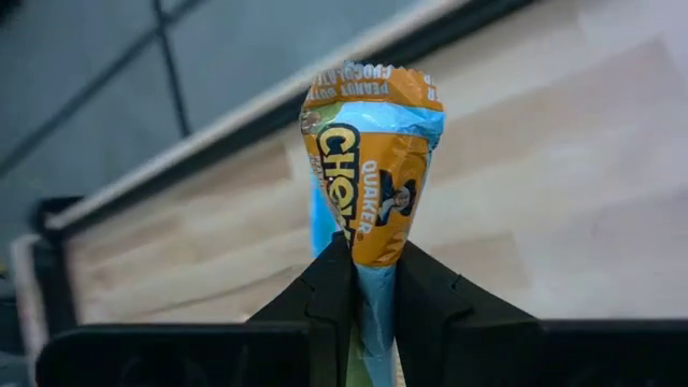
<question>The surface at (251, 73) is how far from the camera?
A) 1.46 metres B) 3.21 metres C) 0.67 metres D) 0.30 metres</question>
<answer>A)</answer>
<question>Which sits in front relative to the camera, the surface at (73, 108) or the surface at (602, 126)?
A) the surface at (602, 126) B) the surface at (73, 108)</question>
<answer>A)</answer>
<question>Estimate the distance from the camera to the surface at (62, 135).
A) 11.30 metres B) 3.88 metres C) 6.62 metres D) 2.28 metres</question>
<answer>D)</answer>
<question>Now find how far the surface at (602, 126) is from the surface at (73, 108).
A) 2.77 metres B) 1.68 metres</question>
<answer>A)</answer>
<question>How far away does the surface at (131, 79) sit from the point where this was shot?
A) 1.89 metres B) 0.39 metres C) 0.86 metres</question>
<answer>A)</answer>
